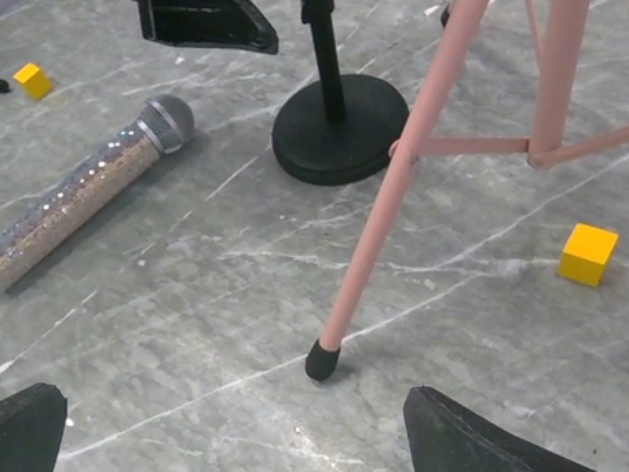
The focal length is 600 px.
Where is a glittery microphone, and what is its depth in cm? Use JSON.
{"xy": [158, 131], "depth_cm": 51.8}
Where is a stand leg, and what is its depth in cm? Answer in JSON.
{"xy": [450, 52], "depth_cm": 27.1}
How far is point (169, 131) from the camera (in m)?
0.519
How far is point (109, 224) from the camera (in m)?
0.530
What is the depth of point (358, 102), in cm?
49.3
